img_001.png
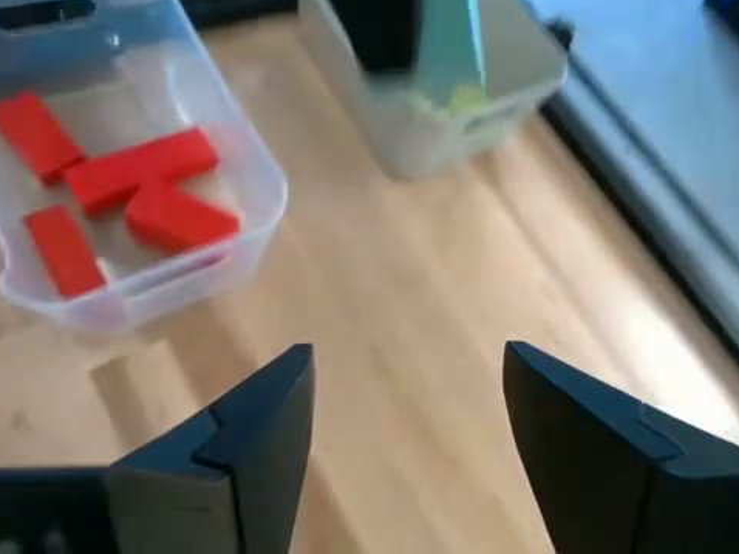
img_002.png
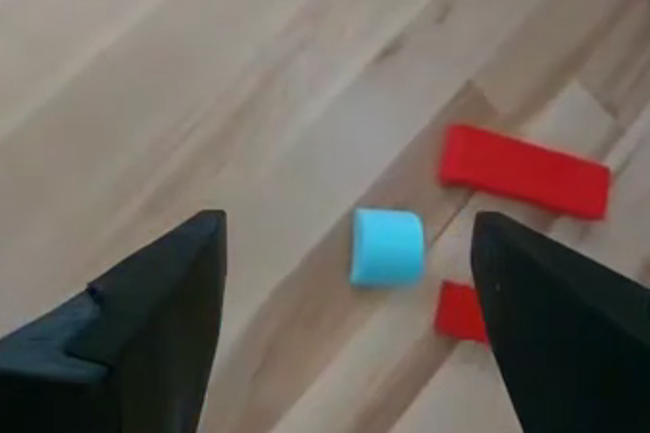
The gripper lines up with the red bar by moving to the right.
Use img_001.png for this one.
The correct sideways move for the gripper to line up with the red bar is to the left.
